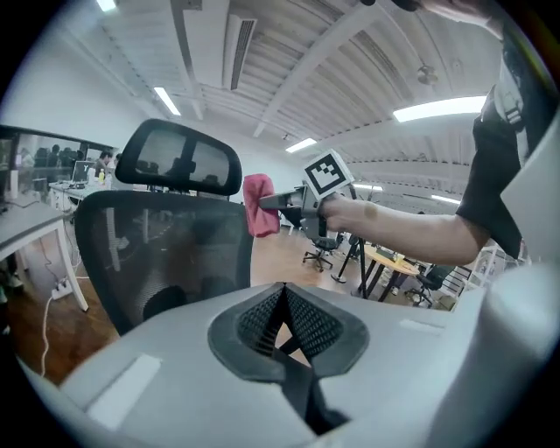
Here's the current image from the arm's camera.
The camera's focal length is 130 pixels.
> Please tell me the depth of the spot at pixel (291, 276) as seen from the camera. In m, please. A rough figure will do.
Roughly 1.9 m
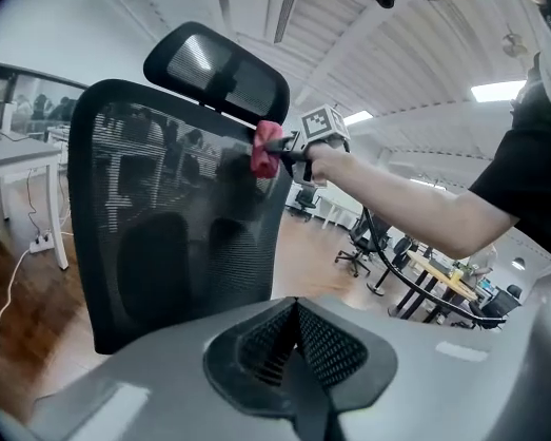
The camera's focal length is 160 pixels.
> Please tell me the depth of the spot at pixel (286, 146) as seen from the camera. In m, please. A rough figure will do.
Roughly 0.3 m
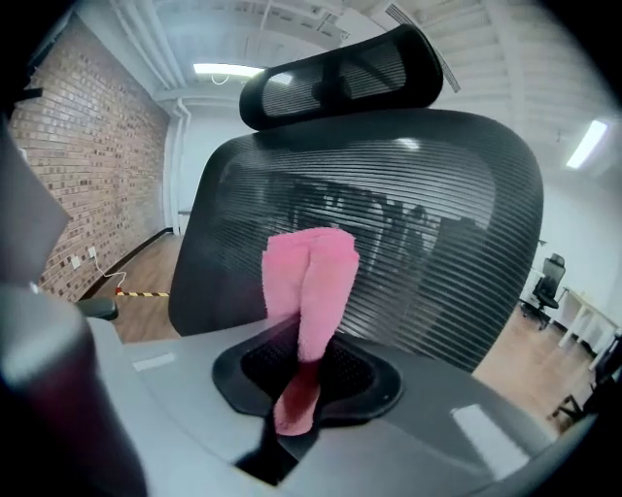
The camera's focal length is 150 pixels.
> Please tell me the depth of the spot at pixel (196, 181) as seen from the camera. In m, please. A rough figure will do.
Roughly 2.2 m
